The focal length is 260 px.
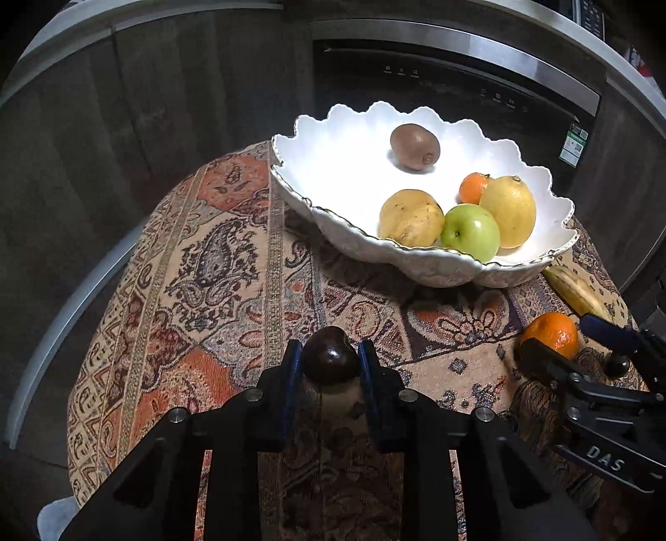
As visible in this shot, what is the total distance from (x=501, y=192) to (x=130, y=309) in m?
0.314

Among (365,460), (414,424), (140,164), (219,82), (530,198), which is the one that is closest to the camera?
(414,424)

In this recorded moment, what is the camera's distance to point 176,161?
1.087 feet

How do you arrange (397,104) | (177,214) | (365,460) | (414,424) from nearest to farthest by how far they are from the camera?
(414,424)
(365,460)
(177,214)
(397,104)

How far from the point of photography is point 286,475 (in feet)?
0.344

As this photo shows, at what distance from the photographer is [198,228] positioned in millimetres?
224

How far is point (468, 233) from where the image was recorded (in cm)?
15.4

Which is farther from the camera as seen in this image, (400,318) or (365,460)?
(400,318)

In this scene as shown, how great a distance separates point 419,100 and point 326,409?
20.91 inches

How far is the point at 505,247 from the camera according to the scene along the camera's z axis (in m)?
0.177

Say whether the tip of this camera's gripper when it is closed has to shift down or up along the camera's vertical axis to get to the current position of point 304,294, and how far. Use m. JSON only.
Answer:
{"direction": "up", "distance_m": 0.027}

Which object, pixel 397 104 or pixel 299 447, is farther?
pixel 397 104

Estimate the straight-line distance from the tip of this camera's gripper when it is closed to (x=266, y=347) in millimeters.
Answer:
45

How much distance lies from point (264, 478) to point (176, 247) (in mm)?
204

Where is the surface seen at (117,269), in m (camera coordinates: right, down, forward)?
(-0.337, -0.022, 0.301)

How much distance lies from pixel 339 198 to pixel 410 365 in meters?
0.155

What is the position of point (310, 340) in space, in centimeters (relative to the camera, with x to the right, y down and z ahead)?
(-0.9, 2.6, 11.4)

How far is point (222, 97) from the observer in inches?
13.25

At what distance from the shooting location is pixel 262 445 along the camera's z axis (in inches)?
2.37

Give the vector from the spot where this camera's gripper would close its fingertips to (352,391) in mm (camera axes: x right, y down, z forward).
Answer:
(13, 27, 5)

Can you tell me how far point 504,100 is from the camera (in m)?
0.290

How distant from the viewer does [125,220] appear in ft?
0.960

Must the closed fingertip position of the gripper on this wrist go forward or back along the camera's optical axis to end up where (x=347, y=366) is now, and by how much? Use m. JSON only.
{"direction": "back", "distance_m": 0.025}

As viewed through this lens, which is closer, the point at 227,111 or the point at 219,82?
the point at 219,82

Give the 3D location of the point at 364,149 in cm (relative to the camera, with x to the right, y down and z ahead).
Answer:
(4.1, -15.8, 27.4)

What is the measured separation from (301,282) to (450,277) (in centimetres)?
10.2

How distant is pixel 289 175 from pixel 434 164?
0.201 meters
